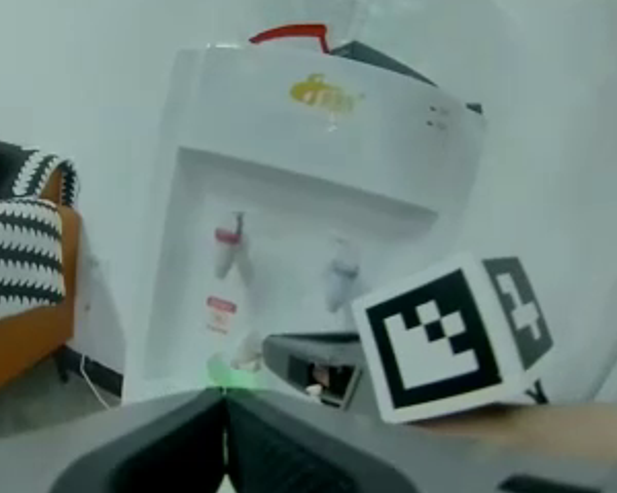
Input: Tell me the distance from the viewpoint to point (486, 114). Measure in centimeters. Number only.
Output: 54
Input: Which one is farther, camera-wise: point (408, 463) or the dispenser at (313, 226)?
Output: dispenser at (313, 226)
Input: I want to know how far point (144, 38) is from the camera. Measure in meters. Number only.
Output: 0.53
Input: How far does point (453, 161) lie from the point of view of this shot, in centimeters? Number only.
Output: 26
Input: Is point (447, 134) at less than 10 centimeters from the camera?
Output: no
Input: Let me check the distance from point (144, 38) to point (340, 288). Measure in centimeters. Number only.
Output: 67
